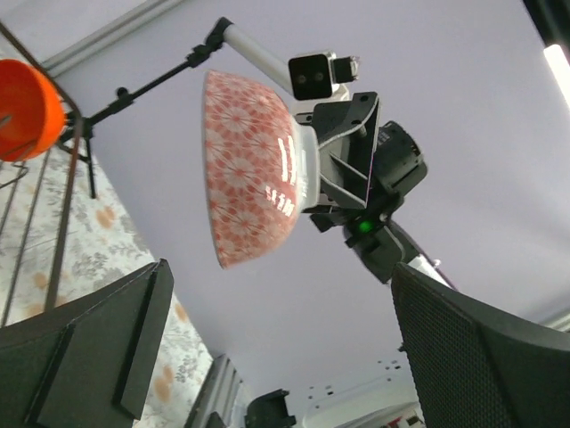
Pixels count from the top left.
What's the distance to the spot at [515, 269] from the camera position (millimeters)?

About 857 millimeters from the camera.

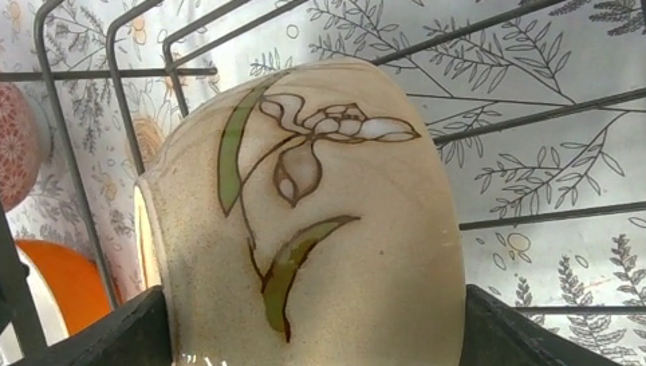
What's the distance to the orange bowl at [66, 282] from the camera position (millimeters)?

About 346 millimeters from the camera.

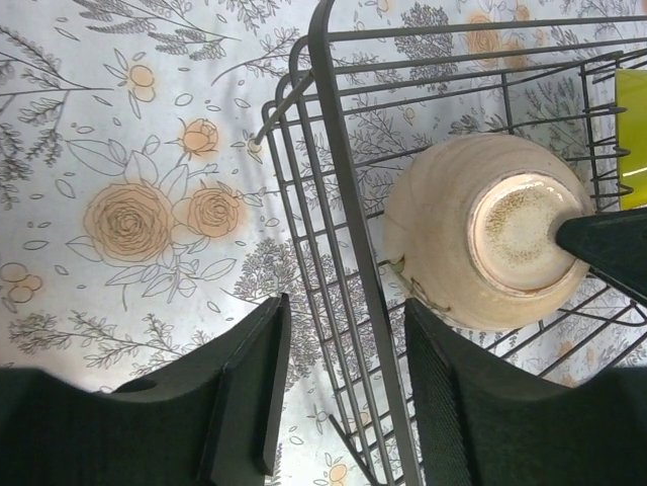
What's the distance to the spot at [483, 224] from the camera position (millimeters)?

About 195 millimeters from the camera.

